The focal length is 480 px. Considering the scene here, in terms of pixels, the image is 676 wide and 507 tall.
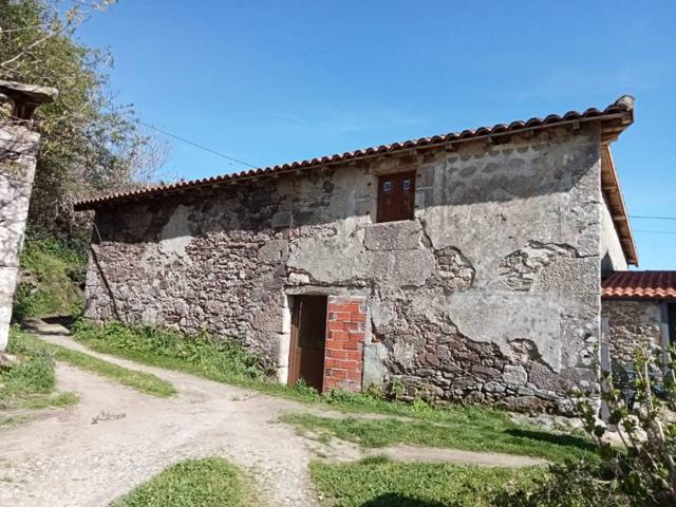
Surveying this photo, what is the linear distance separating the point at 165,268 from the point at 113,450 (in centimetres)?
692

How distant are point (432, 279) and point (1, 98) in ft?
20.4

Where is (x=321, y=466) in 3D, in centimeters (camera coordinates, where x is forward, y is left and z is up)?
(405, 14, -180)

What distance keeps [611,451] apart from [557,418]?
4.10 meters

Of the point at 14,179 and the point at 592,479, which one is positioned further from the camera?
the point at 14,179

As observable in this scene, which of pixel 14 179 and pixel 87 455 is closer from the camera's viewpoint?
pixel 87 455

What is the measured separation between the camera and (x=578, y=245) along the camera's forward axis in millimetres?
6258

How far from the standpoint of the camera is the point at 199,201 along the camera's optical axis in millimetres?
10273

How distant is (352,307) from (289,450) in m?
3.59

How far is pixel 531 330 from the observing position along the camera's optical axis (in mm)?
6406

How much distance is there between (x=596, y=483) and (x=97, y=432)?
4.19 metres

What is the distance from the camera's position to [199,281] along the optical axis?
9938 mm

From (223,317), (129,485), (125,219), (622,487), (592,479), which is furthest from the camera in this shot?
(125,219)

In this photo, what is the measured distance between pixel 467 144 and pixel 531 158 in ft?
3.19

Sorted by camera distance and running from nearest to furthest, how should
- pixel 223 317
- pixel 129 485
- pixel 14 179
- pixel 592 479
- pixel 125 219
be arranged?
pixel 592 479 < pixel 129 485 < pixel 14 179 < pixel 223 317 < pixel 125 219

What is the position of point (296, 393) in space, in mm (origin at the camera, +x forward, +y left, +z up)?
(7656, 667, -2237)

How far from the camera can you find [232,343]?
915 centimetres

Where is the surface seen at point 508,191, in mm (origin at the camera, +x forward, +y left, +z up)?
(6852, -2440, 884)

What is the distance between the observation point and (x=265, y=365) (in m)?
8.63

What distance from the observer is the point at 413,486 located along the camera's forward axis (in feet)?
11.9

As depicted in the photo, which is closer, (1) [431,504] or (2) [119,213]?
(1) [431,504]

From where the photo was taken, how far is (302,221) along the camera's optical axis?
876 cm

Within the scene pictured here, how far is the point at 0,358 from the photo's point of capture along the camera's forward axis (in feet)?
18.8
